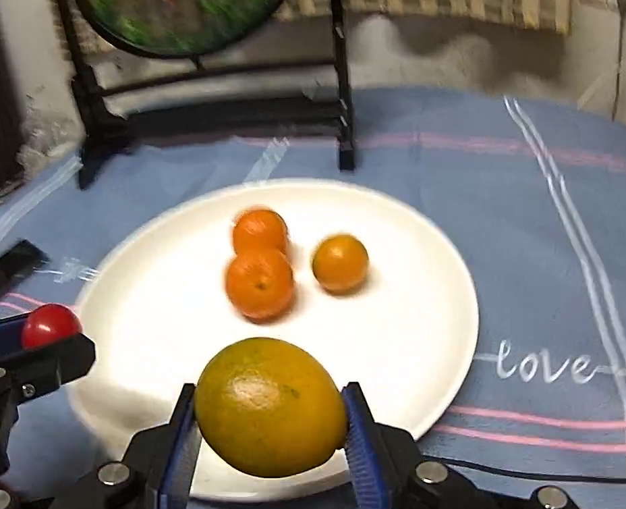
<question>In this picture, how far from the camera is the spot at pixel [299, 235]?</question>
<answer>Approx. 32.3cm.</answer>
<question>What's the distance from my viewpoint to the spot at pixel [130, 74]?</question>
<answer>Approx. 115.6cm.</answer>
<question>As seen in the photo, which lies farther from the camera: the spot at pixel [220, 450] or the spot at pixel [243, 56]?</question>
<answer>The spot at pixel [243, 56].</answer>
